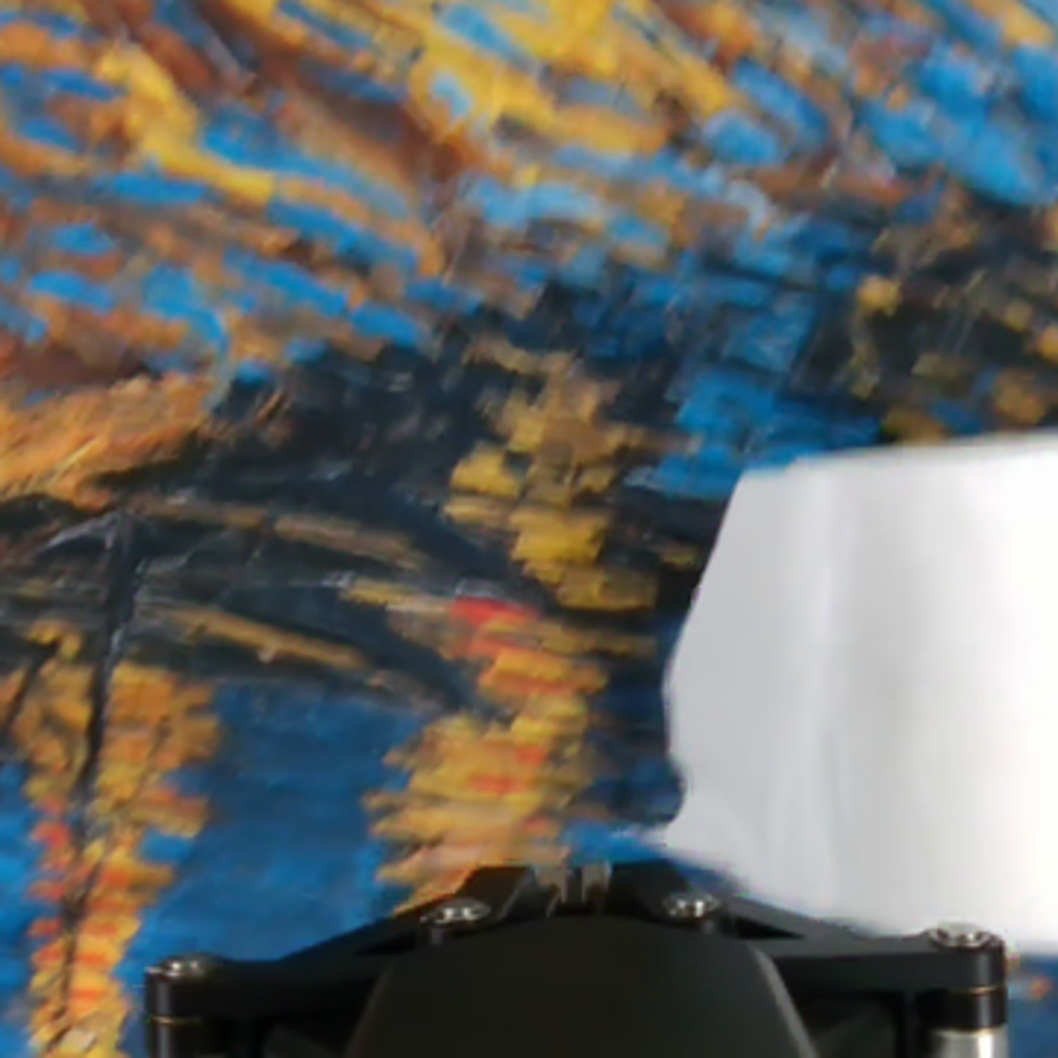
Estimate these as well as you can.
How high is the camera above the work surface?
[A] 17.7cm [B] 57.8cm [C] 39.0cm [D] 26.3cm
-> C
